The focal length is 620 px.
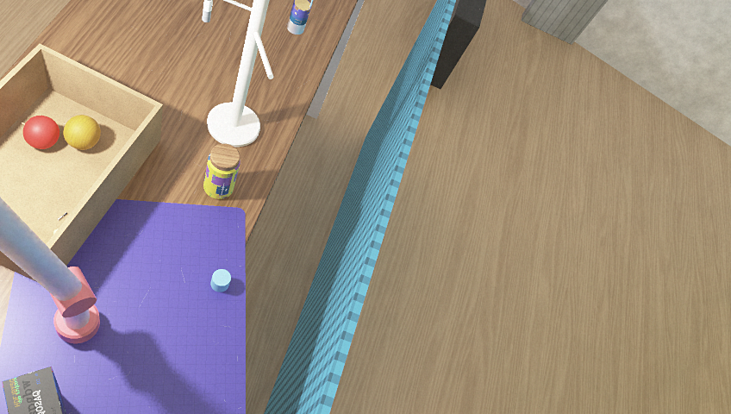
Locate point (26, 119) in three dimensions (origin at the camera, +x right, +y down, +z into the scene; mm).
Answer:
(-677, -175, 1247)

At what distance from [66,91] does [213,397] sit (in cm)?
69.3

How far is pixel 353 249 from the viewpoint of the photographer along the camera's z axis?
1.432 metres

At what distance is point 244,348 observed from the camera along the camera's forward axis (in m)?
1.159

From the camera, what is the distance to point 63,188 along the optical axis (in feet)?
3.938

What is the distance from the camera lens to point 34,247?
767 mm

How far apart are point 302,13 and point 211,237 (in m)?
0.469

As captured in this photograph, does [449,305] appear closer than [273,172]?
No

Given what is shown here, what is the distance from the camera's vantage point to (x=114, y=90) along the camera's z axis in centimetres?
122.7

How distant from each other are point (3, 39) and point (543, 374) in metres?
2.327

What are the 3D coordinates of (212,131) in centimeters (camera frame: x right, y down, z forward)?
(-33.3, -16.4, 135.9)

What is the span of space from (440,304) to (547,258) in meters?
0.563

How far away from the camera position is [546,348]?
2347 mm

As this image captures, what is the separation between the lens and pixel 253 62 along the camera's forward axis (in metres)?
1.214

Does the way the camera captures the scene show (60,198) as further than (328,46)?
No

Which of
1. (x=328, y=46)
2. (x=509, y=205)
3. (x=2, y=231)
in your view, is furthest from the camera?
(x=509, y=205)

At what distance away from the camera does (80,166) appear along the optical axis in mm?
1233
